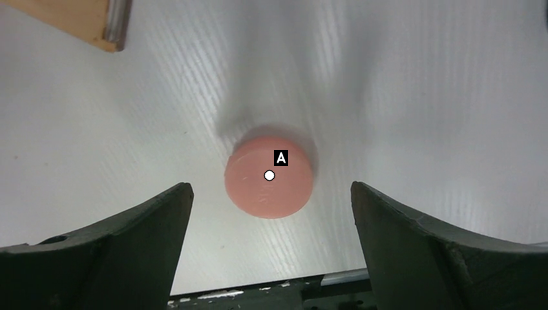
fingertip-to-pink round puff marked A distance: 25 millimeters.
